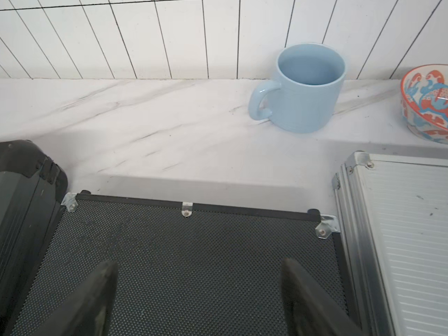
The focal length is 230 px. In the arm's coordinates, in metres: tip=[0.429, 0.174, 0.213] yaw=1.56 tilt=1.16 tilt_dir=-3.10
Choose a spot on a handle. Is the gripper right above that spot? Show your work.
Handle: pixel (258, 114)
Going straight down, the gripper lands at: (219, 312)
Offset right in the picture ~ 0.069 m
Offset up in the picture ~ 0.237 m
Picture right, in the arm's axes = (cos(yaw), sin(yaw)) = (cos(1.56), sin(1.56)) = (0.011, 1.000)
Picture up, in the arm's axes = (-sin(yaw), cos(yaw)) = (-1.000, 0.011)
Move = offset right * picture right + offset up * picture up = 0.069 * (0.011, 1.000) + 0.237 * (-1.000, 0.011) = (-0.236, 0.072) m
New position = tip + move = (0.429, 0.174) + (-0.236, 0.072) = (0.193, 0.246) m
Distance to move = sqrt((-0.236)**2 + 0.072**2) = 0.247 m
Lined up (within 0.02 m)? 0.247 >= 0.02, so no
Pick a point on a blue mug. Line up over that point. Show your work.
Blue mug: pixel (302, 89)
Going straight down, the gripper lands at: (219, 312)
Offset right in the picture ~ 0.121 m
Offset up in the picture ~ 0.221 m
Picture right, in the arm's axes = (cos(yaw), sin(yaw)) = (cos(1.56), sin(1.56)) = (0.011, 1.000)
Picture up, in the arm's axes = (-sin(yaw), cos(yaw)) = (-1.000, 0.011)
Move = offset right * picture right + offset up * picture up = 0.121 * (0.011, 1.000) + 0.221 * (-1.000, 0.011) = (-0.220, 0.123) m
New position = tip + move = (0.429, 0.174) + (-0.220, 0.123) = (0.209, 0.297) m
Distance to move = sqrt((-0.220)**2 + 0.123**2) = 0.252 m
Lined up before moving (within 0.02 m)? 0.252 >= 0.02, so no
